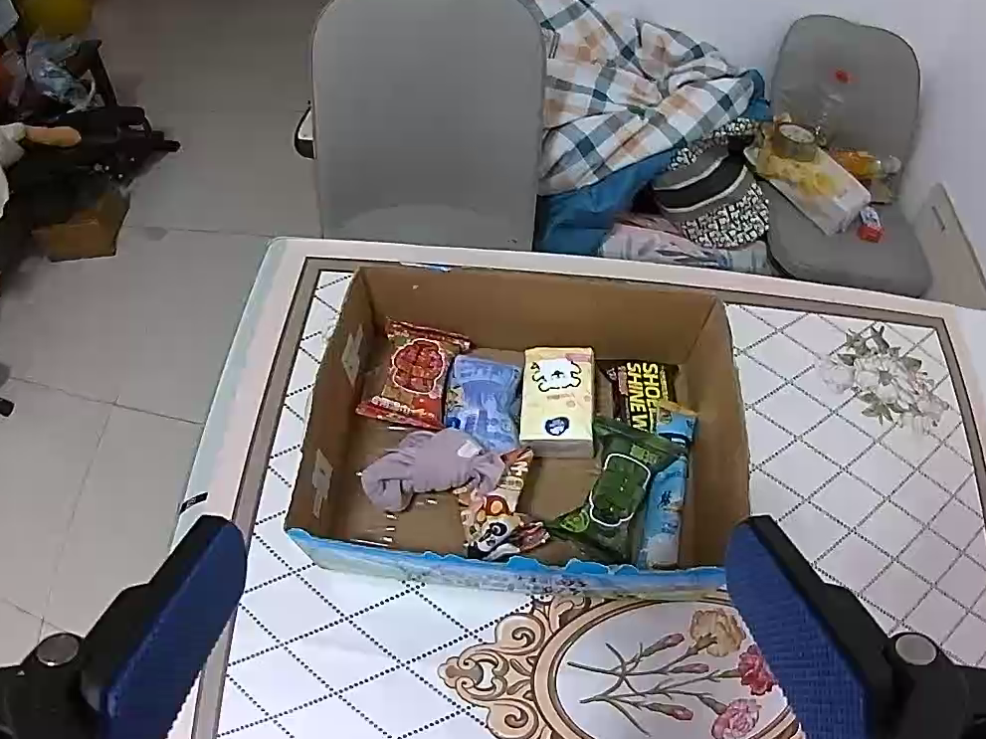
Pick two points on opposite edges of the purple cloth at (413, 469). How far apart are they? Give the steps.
Actual size ≈ 10.7 cm
Edges: (361, 481), (494, 452)
Apparent size = √((494 - 361)² + (481 - 452)²) = 136 px
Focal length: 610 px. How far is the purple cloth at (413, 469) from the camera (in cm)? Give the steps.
Distance from the camera = focal length · actual size / apparent size = 610 · 10.7 / 136 = 48.0 cm
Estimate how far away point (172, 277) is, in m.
1.52
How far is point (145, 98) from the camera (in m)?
2.02
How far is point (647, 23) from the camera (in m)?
1.11
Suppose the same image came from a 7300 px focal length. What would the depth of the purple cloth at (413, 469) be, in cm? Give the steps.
Distance from the camera = focal length · actual size / apparent size = 7300 · 10.7 / 136 = 574.3 cm
